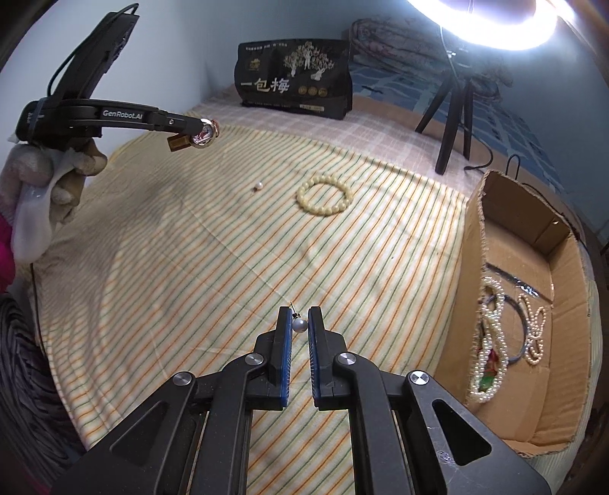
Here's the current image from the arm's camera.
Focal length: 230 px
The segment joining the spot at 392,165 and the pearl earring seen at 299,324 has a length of 24.3cm.
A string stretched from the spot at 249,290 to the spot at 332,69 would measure 37.3cm.
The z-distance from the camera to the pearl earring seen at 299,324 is 12.0cm.
